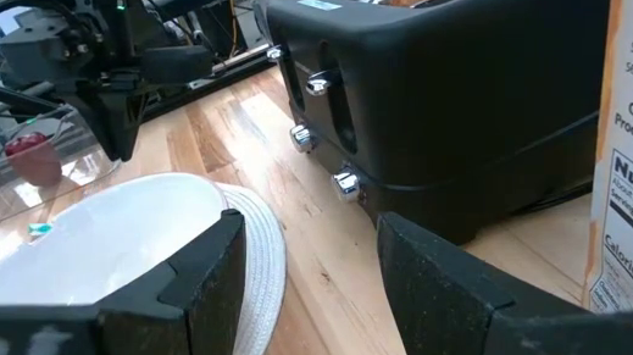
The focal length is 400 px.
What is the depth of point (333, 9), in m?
0.283
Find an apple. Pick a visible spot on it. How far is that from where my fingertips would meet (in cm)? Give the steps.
Where the fingertips would meet: pixel (311, 229), depth ≈ 10.9 cm
Apple: pixel (31, 153), depth ≈ 58.0 cm
Forward = object depth - fingertip depth = 58.0 - 10.9 = 47.1 cm
Right of the fingertips ≈ -36.7 cm
Down from the fingertips ≈ -3.1 cm
Straight-line distance = √(forward² + right² + down²) = √(47.1² + (-36.7)² + (-3.1)²) = 59.8 cm
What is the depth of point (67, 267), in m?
0.306
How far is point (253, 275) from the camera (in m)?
0.325
